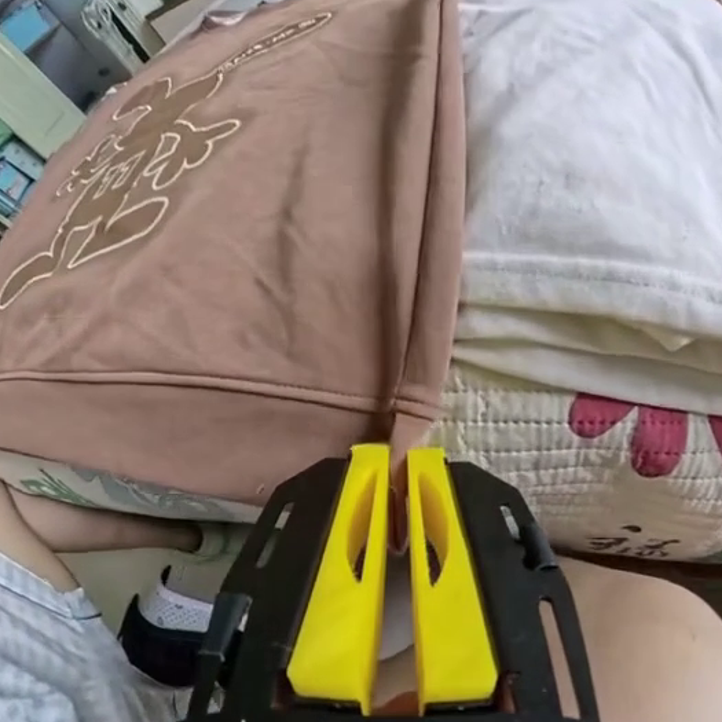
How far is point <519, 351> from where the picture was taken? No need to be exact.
16 cm

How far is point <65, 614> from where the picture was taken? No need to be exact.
31 cm

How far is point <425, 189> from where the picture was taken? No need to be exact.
18 cm

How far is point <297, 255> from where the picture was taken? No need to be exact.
21 cm

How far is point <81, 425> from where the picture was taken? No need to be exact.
24 cm

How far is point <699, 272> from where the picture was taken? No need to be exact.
12 cm

